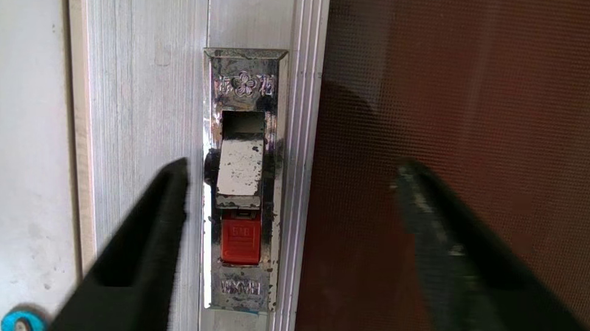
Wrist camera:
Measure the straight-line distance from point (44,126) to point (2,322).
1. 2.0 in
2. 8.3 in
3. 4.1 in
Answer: 2
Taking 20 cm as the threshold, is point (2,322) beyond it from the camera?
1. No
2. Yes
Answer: 2
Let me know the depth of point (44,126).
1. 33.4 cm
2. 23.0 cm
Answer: 1
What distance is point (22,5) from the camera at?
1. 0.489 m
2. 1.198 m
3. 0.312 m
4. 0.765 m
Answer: 3
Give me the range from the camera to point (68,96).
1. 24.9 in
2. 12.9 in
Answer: 2
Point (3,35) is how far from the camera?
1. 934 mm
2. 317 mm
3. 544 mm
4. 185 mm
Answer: 2
